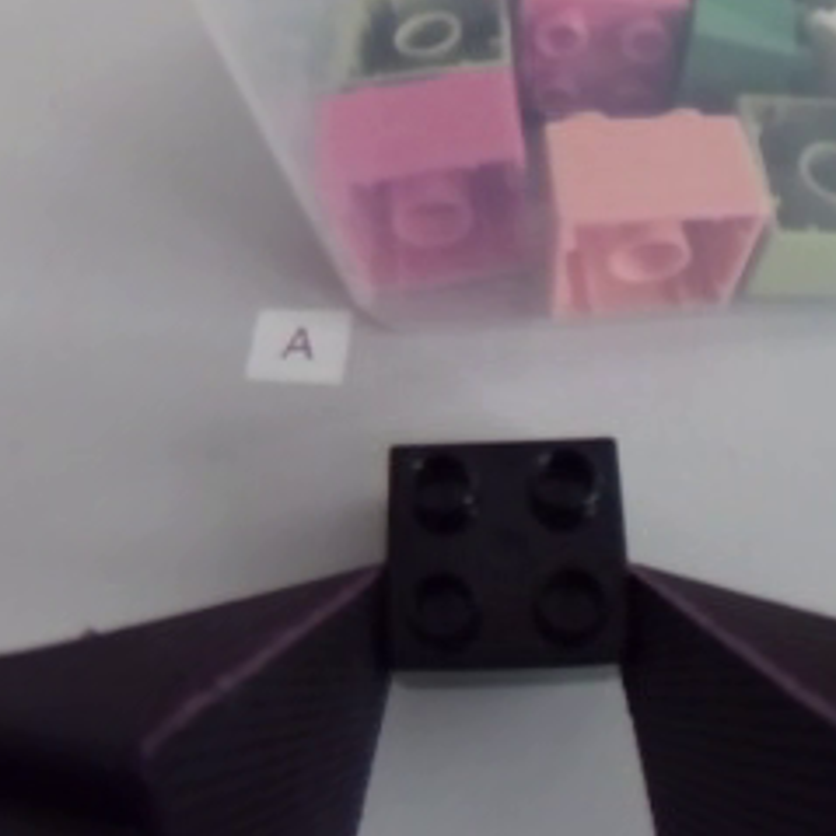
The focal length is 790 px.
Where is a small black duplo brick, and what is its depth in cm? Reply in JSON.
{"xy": [508, 543], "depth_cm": 10.0}
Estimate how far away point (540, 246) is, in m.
0.122
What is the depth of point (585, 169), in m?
0.110
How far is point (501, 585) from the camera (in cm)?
9.8
